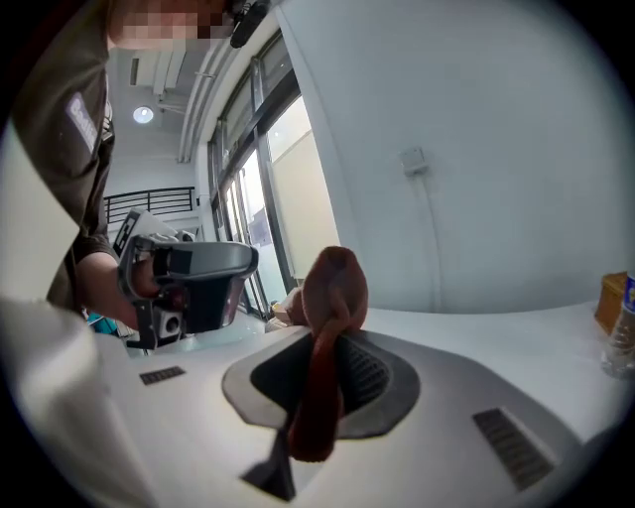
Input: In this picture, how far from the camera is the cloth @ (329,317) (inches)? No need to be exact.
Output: 4in
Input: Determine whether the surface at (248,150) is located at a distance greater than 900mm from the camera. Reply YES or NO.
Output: YES
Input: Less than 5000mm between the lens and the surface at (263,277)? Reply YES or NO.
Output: YES
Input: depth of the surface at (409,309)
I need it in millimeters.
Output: 518mm
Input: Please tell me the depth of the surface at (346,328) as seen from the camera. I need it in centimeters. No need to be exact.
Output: 10cm
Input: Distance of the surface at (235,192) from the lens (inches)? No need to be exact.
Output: 81in
